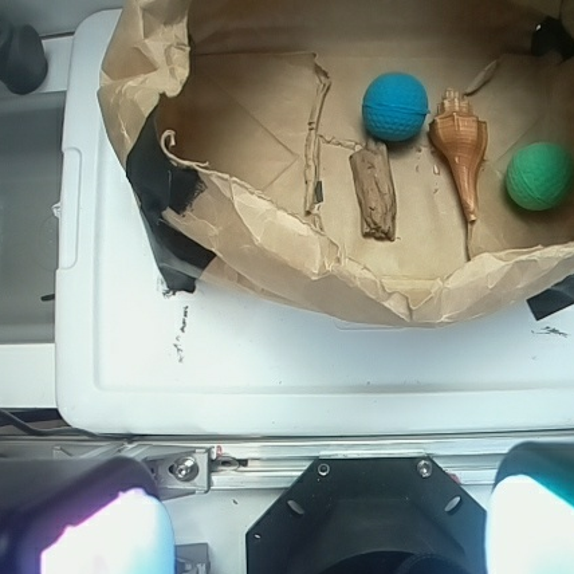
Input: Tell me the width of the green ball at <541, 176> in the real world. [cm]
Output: The green ball at <541, 176>: about 4 cm.
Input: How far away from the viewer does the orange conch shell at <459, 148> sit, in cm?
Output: 27 cm or so.
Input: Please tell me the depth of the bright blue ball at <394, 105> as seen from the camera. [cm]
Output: The bright blue ball at <394, 105> sits about 26 cm away.
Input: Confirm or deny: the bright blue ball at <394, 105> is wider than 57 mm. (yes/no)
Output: No.
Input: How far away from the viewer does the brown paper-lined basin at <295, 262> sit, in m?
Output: The depth is 0.17 m.
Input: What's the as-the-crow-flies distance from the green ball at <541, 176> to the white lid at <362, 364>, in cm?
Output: roughly 16 cm
